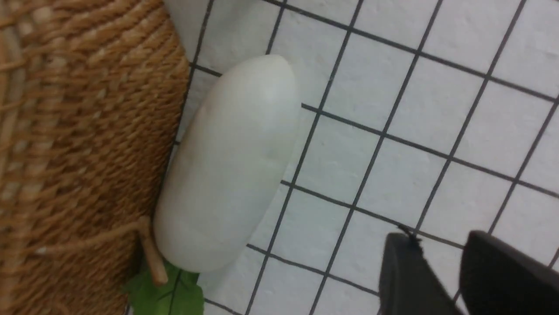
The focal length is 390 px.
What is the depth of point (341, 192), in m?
0.23
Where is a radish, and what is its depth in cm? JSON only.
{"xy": [231, 166], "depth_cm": 19.4}
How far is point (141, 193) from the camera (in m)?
0.21
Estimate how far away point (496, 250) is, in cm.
10.3
